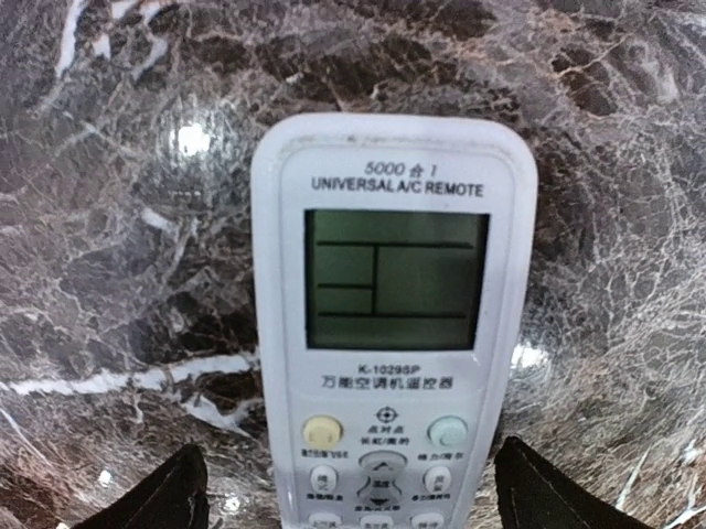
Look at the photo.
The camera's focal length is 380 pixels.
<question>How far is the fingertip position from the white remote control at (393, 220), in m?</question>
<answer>0.070 m</answer>
